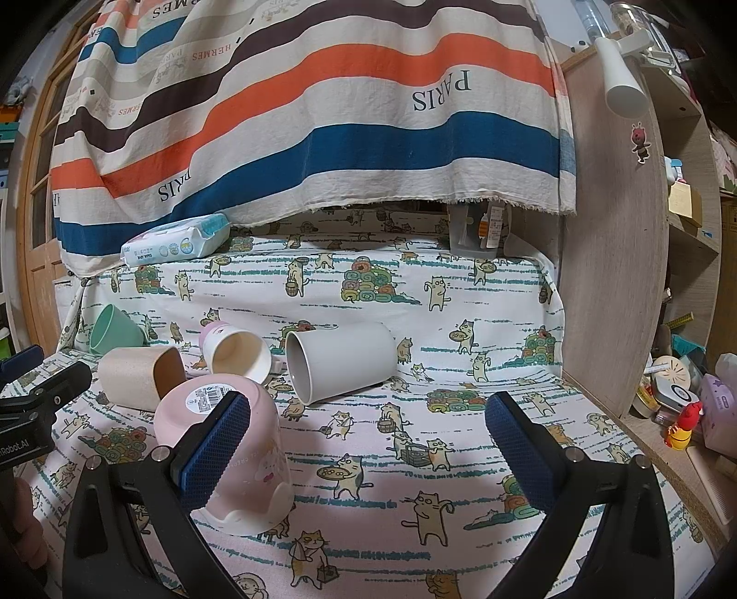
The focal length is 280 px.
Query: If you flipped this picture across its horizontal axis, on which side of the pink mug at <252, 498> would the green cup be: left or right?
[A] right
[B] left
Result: B
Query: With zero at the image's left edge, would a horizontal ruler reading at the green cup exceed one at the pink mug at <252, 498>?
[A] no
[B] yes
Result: A
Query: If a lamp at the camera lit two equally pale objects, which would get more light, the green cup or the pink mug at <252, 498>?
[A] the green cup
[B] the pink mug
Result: B
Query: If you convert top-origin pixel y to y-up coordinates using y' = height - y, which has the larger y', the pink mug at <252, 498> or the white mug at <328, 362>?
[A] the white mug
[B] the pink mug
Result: A
